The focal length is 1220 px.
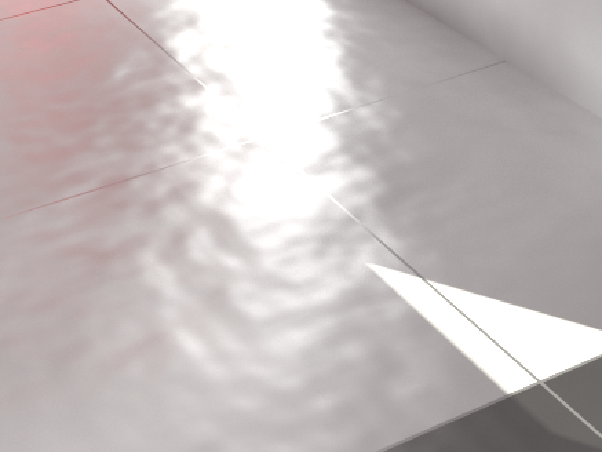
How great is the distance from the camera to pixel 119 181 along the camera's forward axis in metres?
4.22

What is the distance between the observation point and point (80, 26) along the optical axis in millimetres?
5226

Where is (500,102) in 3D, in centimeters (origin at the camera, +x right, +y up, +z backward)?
(74, 46, -465)

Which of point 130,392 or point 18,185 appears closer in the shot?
point 130,392

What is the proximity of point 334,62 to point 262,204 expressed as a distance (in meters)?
1.04

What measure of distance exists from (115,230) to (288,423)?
3.42 feet

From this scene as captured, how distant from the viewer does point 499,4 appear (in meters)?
4.84

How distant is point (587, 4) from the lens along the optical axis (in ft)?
14.5

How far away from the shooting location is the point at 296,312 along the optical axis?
11.9ft

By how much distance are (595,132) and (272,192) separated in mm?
1198

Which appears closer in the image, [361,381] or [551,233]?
[361,381]

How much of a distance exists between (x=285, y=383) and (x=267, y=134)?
1326 millimetres

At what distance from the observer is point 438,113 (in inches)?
180

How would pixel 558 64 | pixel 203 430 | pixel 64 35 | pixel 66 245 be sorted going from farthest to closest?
pixel 64 35 → pixel 558 64 → pixel 66 245 → pixel 203 430

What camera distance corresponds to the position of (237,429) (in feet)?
10.6

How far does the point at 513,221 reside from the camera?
401cm

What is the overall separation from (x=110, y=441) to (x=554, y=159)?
1936mm

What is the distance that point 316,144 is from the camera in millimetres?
4412

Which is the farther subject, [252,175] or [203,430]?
[252,175]

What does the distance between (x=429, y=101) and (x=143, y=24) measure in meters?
1.36

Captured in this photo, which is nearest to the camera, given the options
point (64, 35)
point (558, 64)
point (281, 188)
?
point (281, 188)

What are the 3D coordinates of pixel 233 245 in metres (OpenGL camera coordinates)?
(-0.22, -0.06, -3.90)

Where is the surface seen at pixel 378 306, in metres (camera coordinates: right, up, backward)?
(0.22, -0.23, -3.66)
